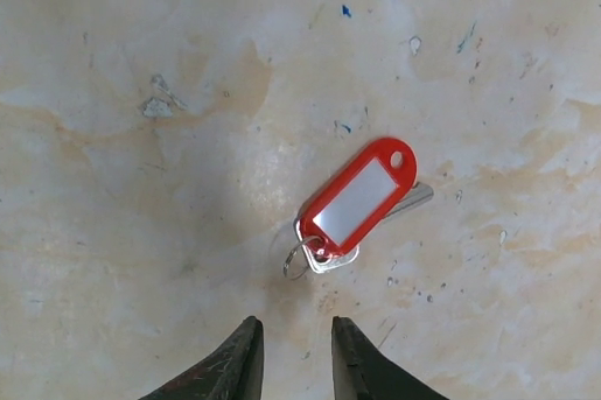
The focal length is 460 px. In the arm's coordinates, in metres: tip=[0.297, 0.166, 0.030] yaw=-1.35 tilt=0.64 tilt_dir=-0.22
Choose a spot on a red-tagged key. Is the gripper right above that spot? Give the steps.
Red-tagged key: pixel (356, 200)
Spot straight below the gripper: (285, 305)
Offset right in the picture: about 0.025 m
Offset up in the picture: about 0.037 m
Picture right, in the arm's axes = (cos(yaw), sin(yaw)) = (cos(-1.35), sin(-1.35)) = (0.219, -0.976)
Picture up, in the arm's axes = (-sin(yaw), cos(yaw)) = (0.976, 0.219)
Move = offset right * picture right + offset up * picture up = 0.025 * (0.219, -0.976) + 0.037 * (0.976, 0.219) = (0.042, -0.016) m
Goal = tip + move = (0.297, 0.166) + (0.042, -0.016) = (0.339, 0.150) m
Distance to move = sqrt(0.042^2 + (-0.016)^2) = 0.045 m
Lined up (within 0.02 m)? 0.045 >= 0.02, so no
